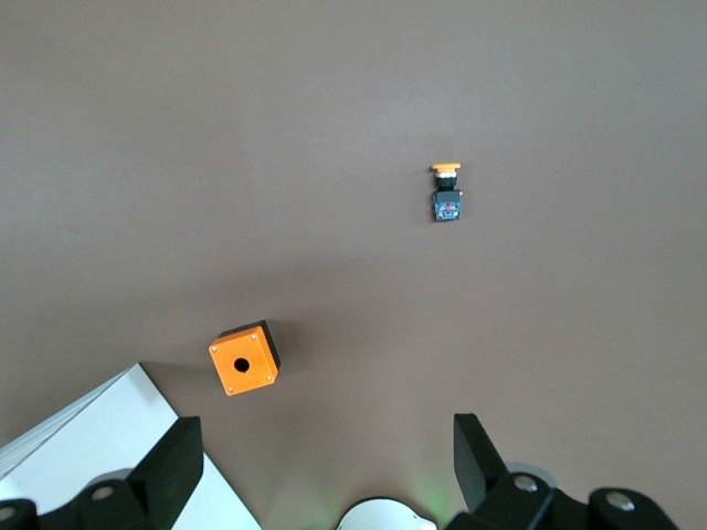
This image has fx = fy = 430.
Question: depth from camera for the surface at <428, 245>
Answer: Roughly 62.9 centimeters.

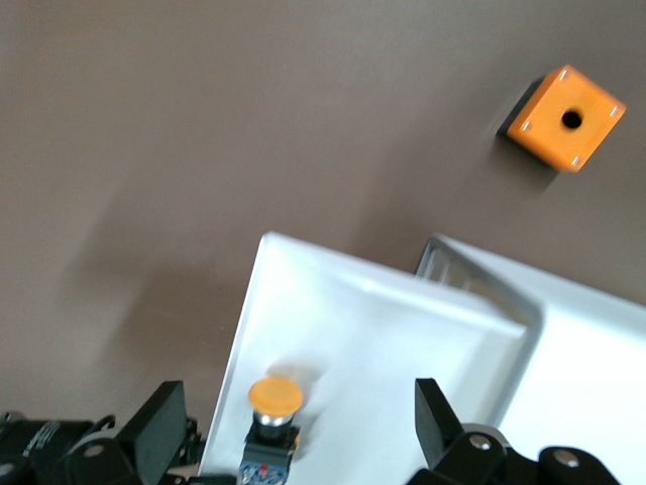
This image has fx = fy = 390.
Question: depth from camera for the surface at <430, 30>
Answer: Roughly 43.5 centimeters.

